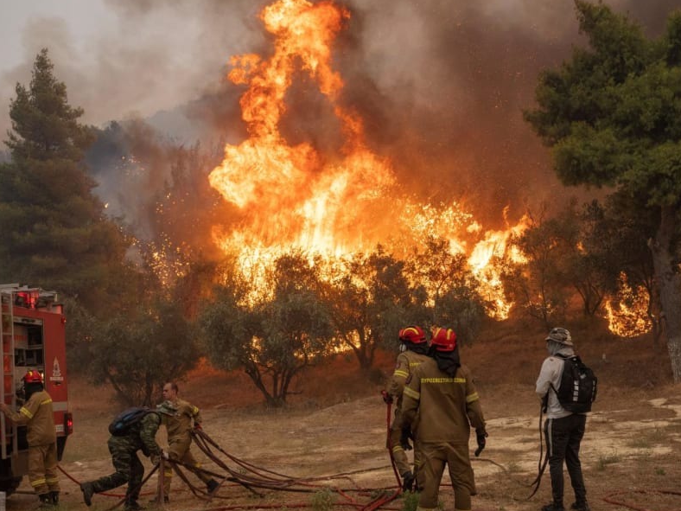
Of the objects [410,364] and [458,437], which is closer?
[458,437]

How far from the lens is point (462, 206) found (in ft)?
175

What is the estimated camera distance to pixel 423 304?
3489 centimetres

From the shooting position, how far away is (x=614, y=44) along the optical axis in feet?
87.5

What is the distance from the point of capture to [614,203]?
29.7 m

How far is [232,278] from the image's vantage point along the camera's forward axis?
40.1 metres

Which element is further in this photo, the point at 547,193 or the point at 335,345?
the point at 547,193

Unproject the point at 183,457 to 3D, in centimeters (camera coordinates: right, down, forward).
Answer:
(-235, 303, 1095)

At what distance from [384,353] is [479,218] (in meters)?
14.9

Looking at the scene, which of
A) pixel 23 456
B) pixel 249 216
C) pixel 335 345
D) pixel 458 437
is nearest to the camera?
pixel 458 437

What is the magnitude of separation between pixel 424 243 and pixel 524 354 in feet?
27.7

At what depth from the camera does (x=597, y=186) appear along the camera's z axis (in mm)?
26332

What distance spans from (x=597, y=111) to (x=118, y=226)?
48358mm

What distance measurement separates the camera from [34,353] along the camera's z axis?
12.1 metres

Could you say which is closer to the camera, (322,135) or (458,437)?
(458,437)

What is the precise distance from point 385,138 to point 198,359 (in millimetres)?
26023

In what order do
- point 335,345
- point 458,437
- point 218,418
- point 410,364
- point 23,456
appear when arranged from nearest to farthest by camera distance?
point 458,437 → point 410,364 → point 23,456 → point 218,418 → point 335,345

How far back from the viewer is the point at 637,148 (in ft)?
82.8

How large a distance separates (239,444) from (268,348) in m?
11.4

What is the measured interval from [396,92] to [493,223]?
1339cm

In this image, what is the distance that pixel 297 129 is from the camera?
51669mm

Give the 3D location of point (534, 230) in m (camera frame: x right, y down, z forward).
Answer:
(10.13, -1.31, 38.20)

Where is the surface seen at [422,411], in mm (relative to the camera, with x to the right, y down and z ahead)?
(860, 1647, 7698)
